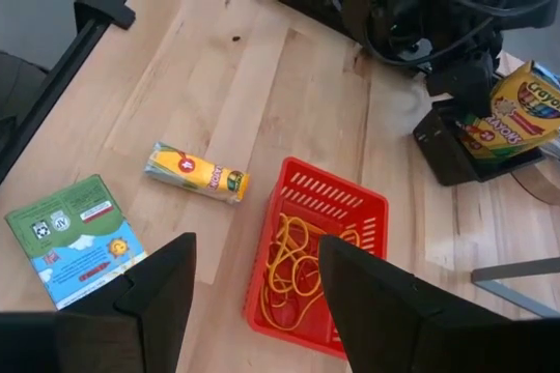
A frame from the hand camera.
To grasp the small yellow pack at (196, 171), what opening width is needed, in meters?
0.031 m
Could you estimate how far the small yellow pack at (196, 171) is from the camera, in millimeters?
307 mm
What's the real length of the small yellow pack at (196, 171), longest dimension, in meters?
0.093 m
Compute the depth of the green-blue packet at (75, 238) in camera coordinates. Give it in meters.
0.252 m
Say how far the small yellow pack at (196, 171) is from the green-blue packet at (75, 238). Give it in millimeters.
115 mm
